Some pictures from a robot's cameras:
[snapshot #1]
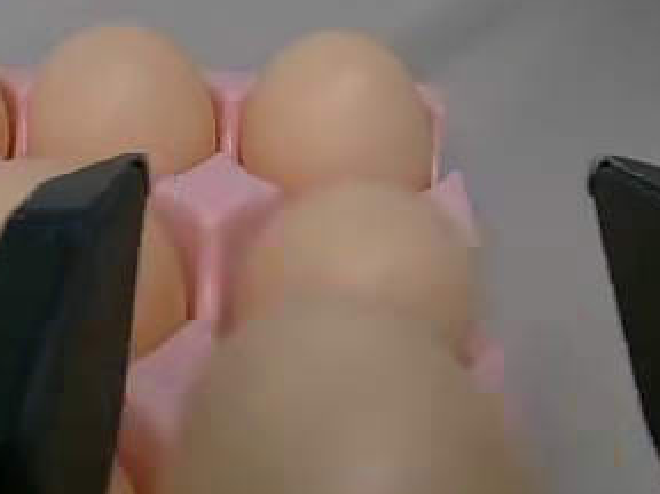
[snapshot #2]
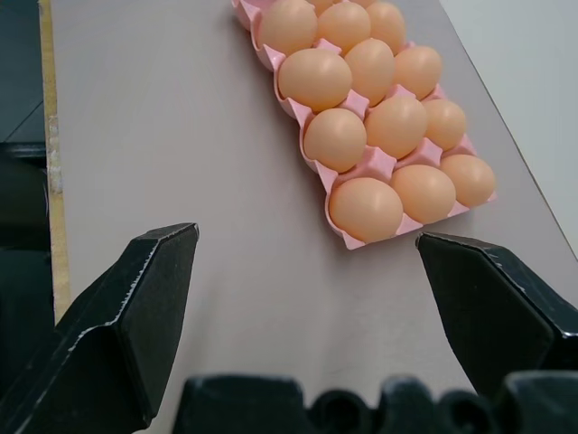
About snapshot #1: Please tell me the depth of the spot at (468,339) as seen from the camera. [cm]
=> around 14.2 cm
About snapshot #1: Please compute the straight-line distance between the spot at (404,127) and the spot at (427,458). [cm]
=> around 8.8 cm
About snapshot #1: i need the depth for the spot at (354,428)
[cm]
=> around 10.4 cm
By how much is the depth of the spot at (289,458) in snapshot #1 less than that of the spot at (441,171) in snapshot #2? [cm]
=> 14.2 cm
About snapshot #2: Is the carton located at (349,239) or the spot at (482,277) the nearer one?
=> the spot at (482,277)
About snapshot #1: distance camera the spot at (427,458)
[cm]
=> around 10.4 cm
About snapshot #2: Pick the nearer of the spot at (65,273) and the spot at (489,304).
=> the spot at (489,304)
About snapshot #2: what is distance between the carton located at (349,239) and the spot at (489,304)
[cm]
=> around 13.1 cm
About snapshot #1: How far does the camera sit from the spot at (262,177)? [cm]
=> around 17.2 cm
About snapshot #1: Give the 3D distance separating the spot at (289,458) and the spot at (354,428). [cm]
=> around 0.8 cm
